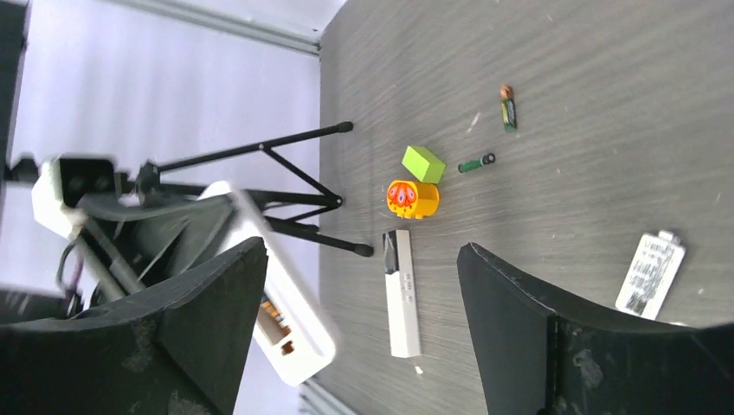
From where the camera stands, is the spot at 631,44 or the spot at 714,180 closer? spot at 714,180
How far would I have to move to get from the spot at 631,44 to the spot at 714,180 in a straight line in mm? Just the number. 109
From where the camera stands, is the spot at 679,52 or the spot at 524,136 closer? spot at 679,52
